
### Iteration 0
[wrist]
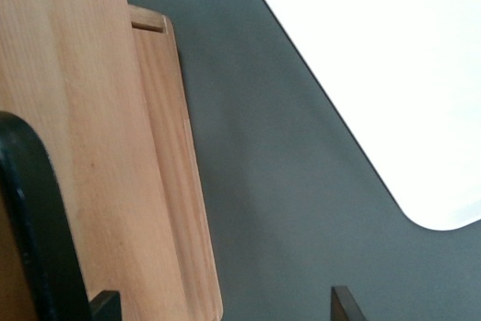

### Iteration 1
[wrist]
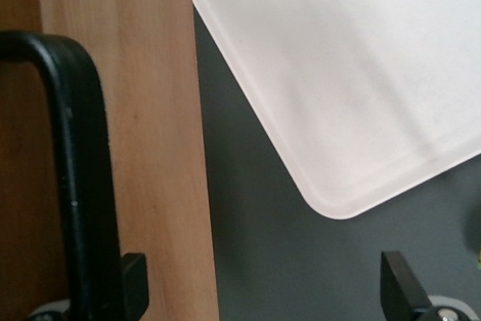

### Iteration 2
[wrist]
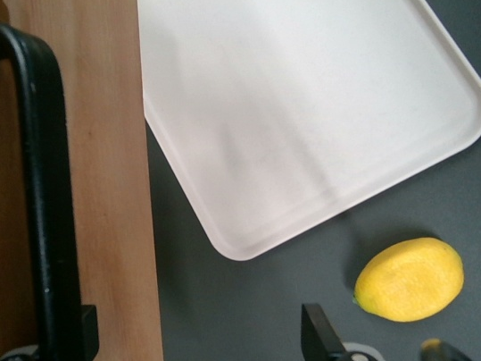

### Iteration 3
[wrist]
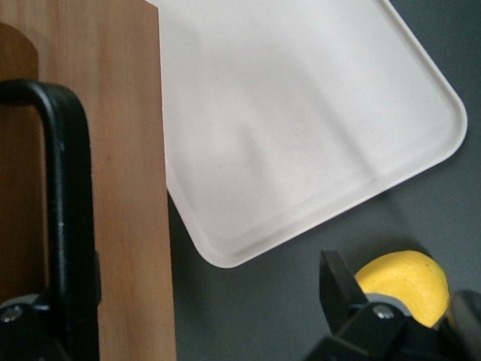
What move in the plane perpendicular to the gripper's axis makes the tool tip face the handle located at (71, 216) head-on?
left 37 mm, up 33 mm
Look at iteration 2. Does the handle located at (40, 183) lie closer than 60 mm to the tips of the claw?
no
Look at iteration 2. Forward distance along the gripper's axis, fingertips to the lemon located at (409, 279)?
103 mm
